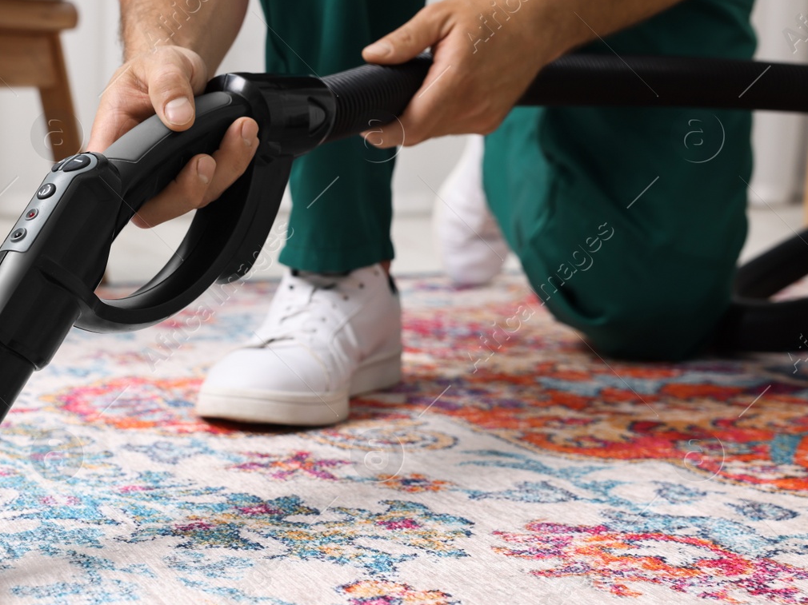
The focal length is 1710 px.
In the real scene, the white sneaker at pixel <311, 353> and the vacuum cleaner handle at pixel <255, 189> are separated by 1 foot, point to point.
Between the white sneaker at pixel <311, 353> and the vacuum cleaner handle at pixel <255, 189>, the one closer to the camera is the vacuum cleaner handle.
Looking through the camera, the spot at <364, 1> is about 5 feet away.
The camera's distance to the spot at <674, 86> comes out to 4 feet.
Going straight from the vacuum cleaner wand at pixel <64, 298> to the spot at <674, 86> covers 2 feet.
